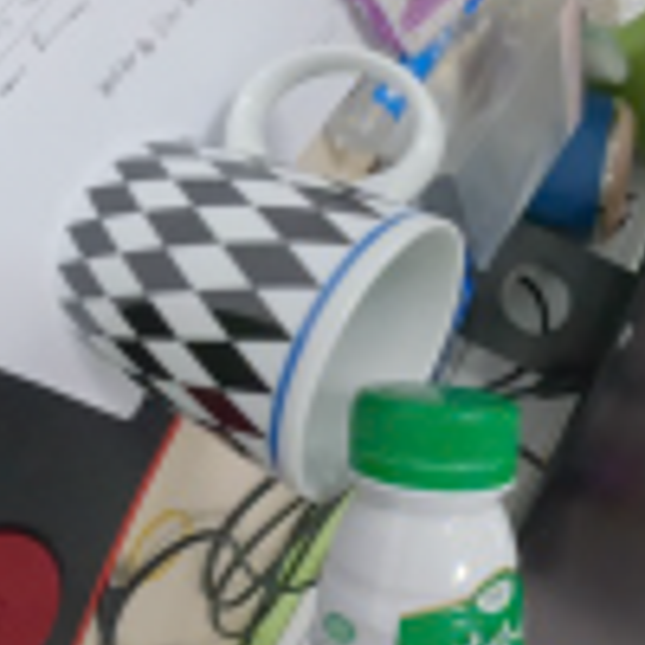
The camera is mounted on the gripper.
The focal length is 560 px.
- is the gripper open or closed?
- can't tell, no gripper visible
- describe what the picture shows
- A black and white checkered mug lies on its side on a cluttered desk, with a green-capped white bottle in front of it and papers and cables around.
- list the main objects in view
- checkered mug, green-capped white bottle, cables, paper
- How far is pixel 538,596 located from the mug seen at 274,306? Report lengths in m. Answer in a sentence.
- Pixel 538,596 and the mug seen at 274,306 are 0.287 metres apart.
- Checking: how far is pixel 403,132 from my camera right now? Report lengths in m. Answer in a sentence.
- The image puts pixel 403,132 at a depth of 0.253 metres.
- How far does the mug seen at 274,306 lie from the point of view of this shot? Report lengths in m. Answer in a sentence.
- The camera sees the mug seen at 274,306 at a depth of 0.110 metres.
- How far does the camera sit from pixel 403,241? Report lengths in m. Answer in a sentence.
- Pixel 403,241 lies at roughly 0.112 metres from the camera.
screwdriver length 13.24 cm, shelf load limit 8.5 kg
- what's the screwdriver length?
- The screwdriver is 13.24 cm long.
